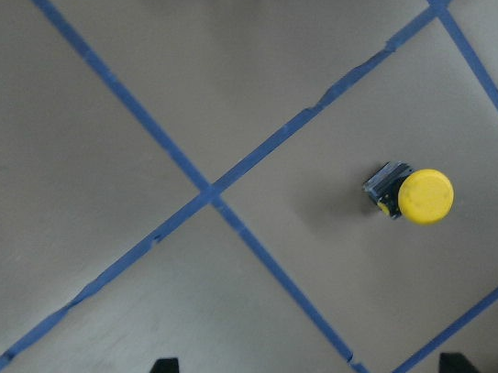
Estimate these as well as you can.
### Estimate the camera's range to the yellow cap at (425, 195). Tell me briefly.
Around 0.282 m.

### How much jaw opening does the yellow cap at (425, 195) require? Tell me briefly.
It measures about 0.035 m.

